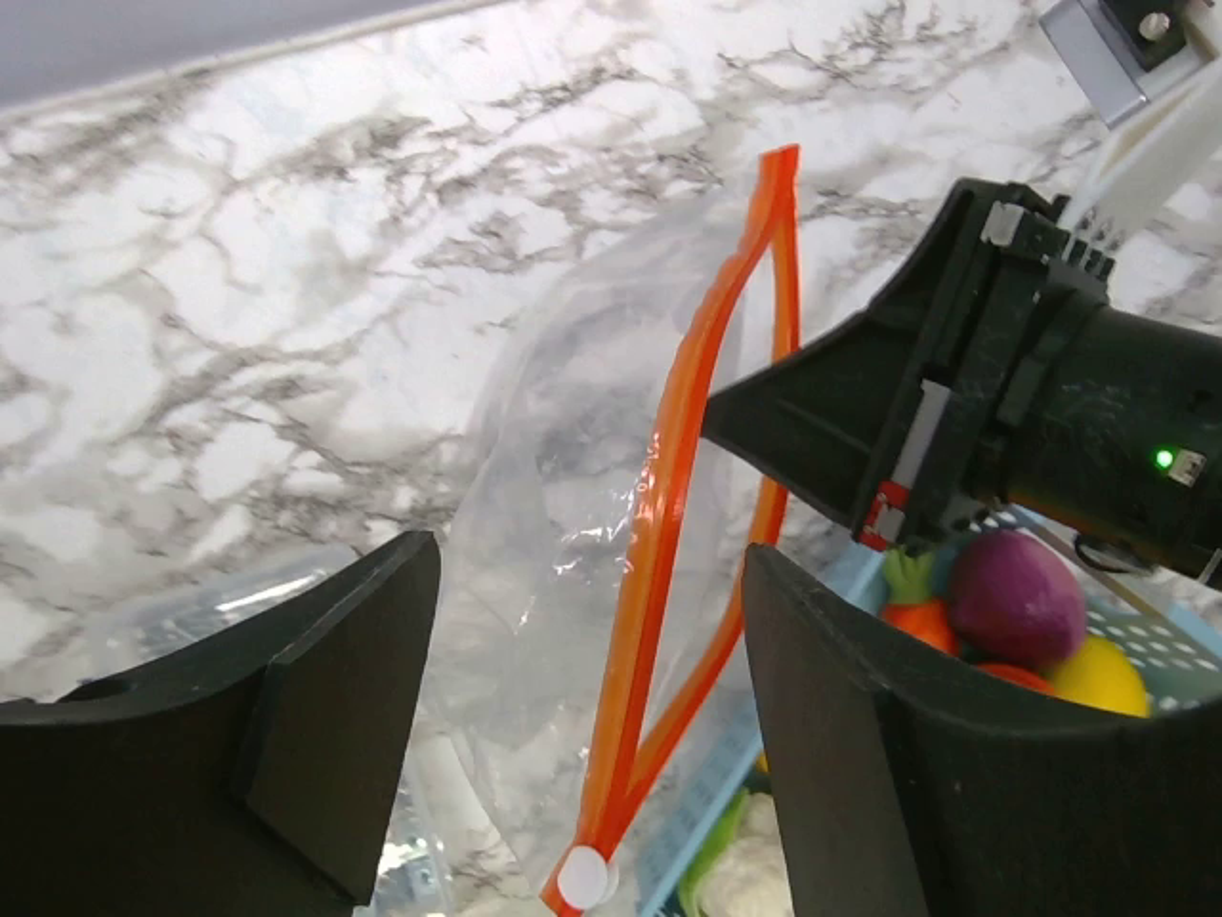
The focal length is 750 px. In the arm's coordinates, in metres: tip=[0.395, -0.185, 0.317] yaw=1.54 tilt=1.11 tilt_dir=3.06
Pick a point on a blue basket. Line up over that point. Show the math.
Blue basket: at (1173, 648)
Spot straight below the gripper: (555, 616)
Error right in the picture ≈ 0.335 m
Error up in the picture ≈ -0.020 m
Picture right, in the arm's axes = (cos(yaw), sin(yaw)) = (cos(1.54), sin(1.54)) = (0.031, 1.000)
Picture up, in the arm's axes = (-sin(yaw), cos(yaw)) = (-1.000, 0.031)
Move = error right × picture right + error up × picture up = 0.335 × (0.031, 1.000) + (-0.020) × (-1.000, 0.031) = (0.030, 0.334) m
New position = tip + move = (0.395, -0.185) + (0.030, 0.334) = (0.425, 0.149) m
Length of the move = √(0.030² + 0.334²) = 0.335 m
Lined up to begin with (within 0.02 m)? 0.335 ≥ 0.02, so no
